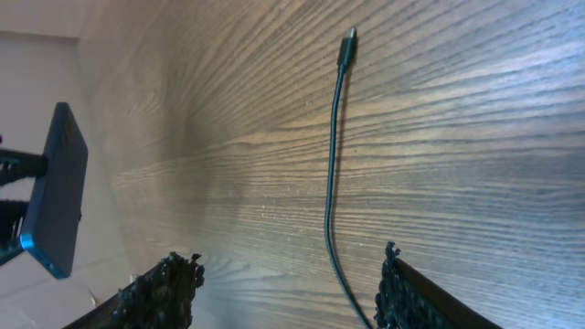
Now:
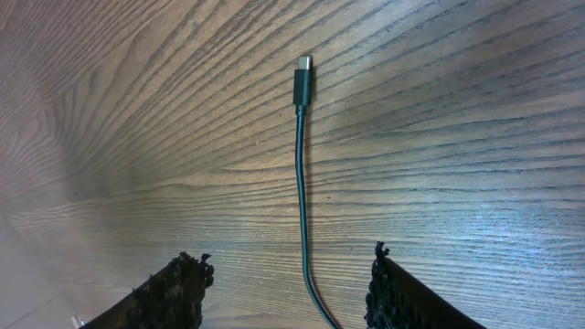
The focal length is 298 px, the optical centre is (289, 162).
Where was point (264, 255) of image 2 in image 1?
[296, 210]
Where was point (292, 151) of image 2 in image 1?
[330, 109]
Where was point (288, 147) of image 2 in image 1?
[329, 106]
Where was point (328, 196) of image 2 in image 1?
[355, 150]
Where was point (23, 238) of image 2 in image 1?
[115, 197]
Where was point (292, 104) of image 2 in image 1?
[336, 68]
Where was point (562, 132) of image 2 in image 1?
[548, 82]
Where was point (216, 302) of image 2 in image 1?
[248, 261]
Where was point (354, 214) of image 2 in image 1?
[373, 167]
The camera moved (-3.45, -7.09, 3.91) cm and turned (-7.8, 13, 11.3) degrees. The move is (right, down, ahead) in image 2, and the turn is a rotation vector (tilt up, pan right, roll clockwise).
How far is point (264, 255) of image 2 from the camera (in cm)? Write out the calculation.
In image 1: (296, 210)
Lens distortion: small
Corrected for the turn = (296, 210) rotated by (7.8, -13, -11.3) degrees = (234, 174)
Shift in y = 174 - 255 = -81 px
Pixels from centre = 174 - 162 = 12 px
Depth = (focal length * move down - pixels from centre * move ahead) / shift = (298 * (-7.09) - 12 * 3.91) / (-81) = (-2112.82 - 46.92) / (-81) = -2159.74 / (-81) = 26.7 cm
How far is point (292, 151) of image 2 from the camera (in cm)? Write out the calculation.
In image 1: (330, 109)
Lens distortion: small
Corrected for the turn = (330, 109) rotated by (7.8, -13, -11.3) degrees = (247, 65)
Shift in y = 65 - 151 = -86 px
Pixels from centre = 65 - 162 = -97 px
Depth = (focal length * move down - pixels from centre * move ahead) / shift = (298 * (-7.09) - (-97) * 3.91) / (-86) = (-2112.82 - (-379.27)) / (-86) = -1733.55 / (-86) = 20.2 cm
